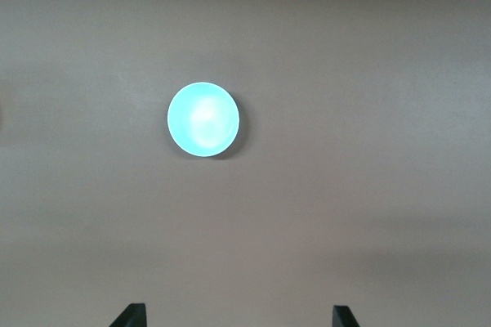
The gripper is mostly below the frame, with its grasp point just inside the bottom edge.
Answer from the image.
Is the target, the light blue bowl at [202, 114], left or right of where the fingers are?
left
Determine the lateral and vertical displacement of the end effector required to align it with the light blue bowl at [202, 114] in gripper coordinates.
left by 92 mm; up by 158 mm
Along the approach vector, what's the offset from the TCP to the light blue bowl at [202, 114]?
410 mm
